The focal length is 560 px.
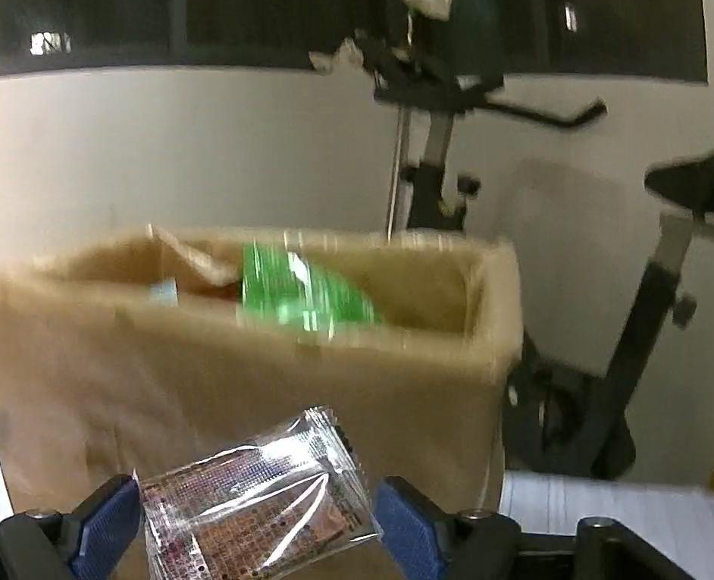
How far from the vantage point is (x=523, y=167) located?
4.512 ft

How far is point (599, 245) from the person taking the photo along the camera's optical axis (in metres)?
1.241

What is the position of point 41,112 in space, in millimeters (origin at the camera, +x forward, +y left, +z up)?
(1080, 672, 413)

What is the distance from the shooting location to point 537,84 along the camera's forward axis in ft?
4.290

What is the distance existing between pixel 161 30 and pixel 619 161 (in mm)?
1154

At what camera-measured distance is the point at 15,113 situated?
104.0cm

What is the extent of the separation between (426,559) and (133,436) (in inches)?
8.14

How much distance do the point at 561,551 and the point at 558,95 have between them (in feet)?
4.474

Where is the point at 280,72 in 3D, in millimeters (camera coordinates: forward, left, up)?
(1478, 189, 598)

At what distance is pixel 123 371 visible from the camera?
251 millimetres

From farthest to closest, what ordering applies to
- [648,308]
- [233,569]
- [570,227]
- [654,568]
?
1. [570,227]
2. [648,308]
3. [233,569]
4. [654,568]

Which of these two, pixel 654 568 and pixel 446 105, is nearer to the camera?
pixel 654 568

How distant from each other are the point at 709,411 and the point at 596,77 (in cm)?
76.4

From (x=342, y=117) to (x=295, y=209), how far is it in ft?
1.004

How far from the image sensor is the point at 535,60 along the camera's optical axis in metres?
1.378

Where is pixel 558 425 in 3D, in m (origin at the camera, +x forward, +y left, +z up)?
(1.074, -0.410, -0.258)

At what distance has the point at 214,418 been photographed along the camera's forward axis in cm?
24.0

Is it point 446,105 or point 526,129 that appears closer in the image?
point 446,105

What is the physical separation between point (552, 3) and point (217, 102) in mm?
908

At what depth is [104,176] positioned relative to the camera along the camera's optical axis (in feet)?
3.950

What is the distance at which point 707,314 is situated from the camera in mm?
1027

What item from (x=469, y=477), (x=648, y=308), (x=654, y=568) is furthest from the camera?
(x=648, y=308)

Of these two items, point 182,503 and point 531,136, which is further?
point 531,136
